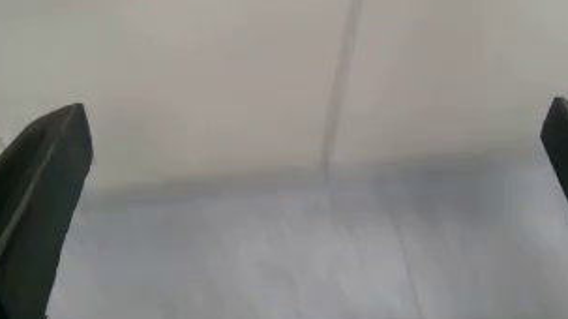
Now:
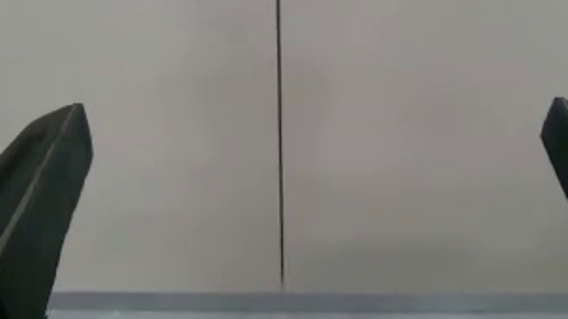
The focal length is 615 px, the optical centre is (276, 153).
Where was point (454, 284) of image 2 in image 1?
[465, 148]
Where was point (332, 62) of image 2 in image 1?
out of view
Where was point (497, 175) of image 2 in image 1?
[522, 64]
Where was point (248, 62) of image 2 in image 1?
out of view
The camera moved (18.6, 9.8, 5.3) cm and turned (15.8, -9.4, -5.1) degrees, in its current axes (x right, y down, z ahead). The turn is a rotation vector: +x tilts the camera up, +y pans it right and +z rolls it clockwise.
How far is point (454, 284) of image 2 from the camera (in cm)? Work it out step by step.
Match in image 1: (465, 148)
Lens distortion: small
With the camera's turn undone = (465, 148) rotated by (-15.8, 9.4, 5.1) degrees = (585, 352)
Parallax in x = 585 - 454 = 131 px
Pixels from centre = 585 - 276 = 309 px
Depth = (focal length * move right - pixels from centre * move ahead) / parallax = (615 * 18.6 - 309 * 5.3) / 131 = (11439 - 1637.7) / 131 = 9801.3 / 131 = 74.8 cm
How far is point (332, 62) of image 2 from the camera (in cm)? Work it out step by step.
Match in image 1: out of view, so can't triangulate
Depth by eye ≈ 52.8 cm
